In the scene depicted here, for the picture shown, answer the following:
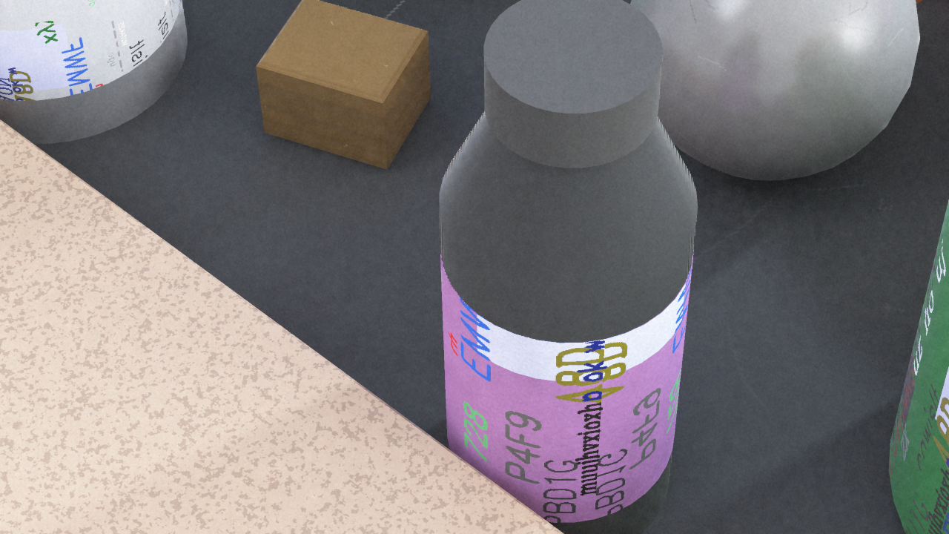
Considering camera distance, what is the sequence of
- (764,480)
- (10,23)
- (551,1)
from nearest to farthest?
(551,1) < (764,480) < (10,23)

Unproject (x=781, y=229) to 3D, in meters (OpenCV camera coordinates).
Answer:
(0.072, -0.009, 0.483)

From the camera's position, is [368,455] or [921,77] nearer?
[368,455]

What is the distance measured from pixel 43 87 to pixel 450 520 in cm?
16.1

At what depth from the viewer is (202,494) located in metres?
0.40

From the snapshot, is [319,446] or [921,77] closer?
[319,446]

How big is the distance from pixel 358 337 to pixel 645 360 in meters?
0.10

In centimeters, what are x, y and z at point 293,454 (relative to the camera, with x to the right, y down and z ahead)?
(-3.6, 3.7, 40.9)

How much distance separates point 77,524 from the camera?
39.9 cm

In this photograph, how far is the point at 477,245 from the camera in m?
0.36

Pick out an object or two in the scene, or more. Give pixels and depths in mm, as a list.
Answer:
- block [345,81]: 481 mm

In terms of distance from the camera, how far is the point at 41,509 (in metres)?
0.40

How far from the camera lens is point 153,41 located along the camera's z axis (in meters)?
0.50

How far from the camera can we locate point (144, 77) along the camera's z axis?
504mm

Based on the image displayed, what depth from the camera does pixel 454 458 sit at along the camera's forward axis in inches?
16.06

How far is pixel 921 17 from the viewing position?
20.82 inches

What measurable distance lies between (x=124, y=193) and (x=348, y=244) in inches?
2.22
